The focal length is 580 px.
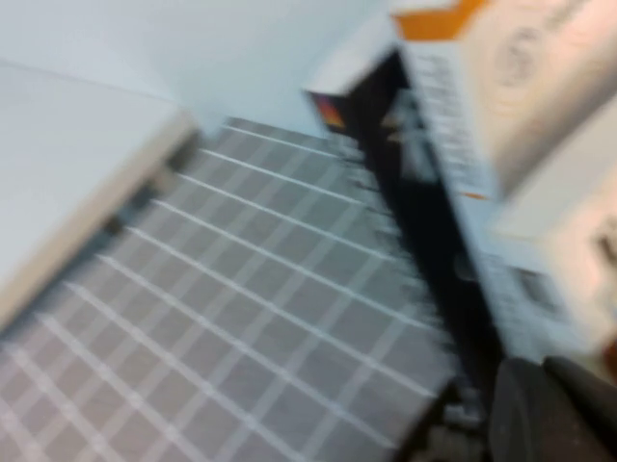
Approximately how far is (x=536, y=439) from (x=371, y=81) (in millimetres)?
97

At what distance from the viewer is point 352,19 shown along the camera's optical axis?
43.4 cm

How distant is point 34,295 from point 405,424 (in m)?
0.40

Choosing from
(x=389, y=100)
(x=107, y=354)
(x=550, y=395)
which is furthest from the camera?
(x=107, y=354)

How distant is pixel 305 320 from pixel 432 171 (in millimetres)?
244

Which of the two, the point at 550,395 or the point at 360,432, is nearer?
the point at 550,395

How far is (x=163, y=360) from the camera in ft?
1.40

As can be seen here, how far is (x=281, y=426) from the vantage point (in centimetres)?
35.8

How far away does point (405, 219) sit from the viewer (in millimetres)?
181

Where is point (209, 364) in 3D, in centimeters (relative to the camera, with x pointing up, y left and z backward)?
(-8.5, 6.8, -40.9)

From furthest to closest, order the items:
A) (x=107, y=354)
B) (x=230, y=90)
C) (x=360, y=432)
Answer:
1. (x=230, y=90)
2. (x=107, y=354)
3. (x=360, y=432)

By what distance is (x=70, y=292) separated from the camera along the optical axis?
518 mm

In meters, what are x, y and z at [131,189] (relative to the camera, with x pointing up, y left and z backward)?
(0.058, 0.185, -0.622)

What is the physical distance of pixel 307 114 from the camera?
562 millimetres

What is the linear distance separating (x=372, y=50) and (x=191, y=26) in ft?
1.50

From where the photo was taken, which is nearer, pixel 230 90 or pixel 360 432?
pixel 360 432

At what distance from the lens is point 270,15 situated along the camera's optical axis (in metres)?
0.48

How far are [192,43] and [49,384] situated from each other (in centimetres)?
34.5

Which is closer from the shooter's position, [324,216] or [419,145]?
[419,145]

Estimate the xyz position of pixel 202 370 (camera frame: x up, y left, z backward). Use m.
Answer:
(-0.088, 0.072, -0.408)

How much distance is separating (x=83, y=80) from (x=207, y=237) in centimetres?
44.6

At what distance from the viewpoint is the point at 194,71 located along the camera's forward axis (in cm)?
62.7

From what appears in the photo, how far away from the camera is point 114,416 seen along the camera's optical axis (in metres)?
0.41
